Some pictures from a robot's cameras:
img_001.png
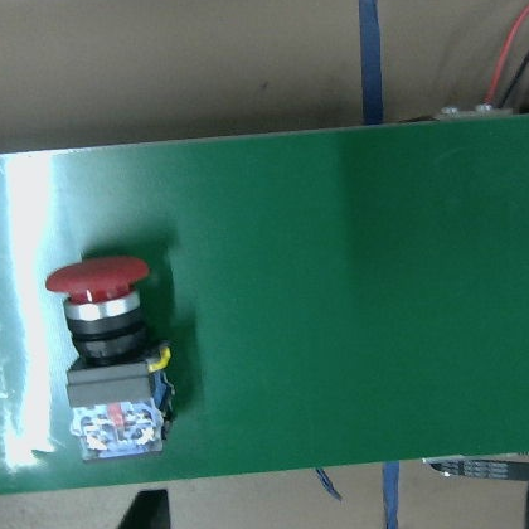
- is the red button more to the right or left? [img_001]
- Left
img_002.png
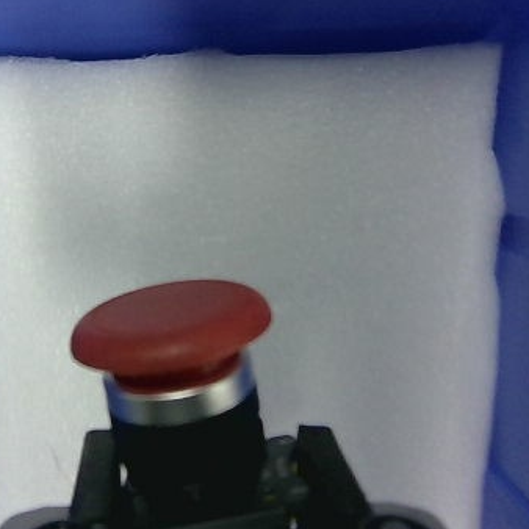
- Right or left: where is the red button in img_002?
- Left
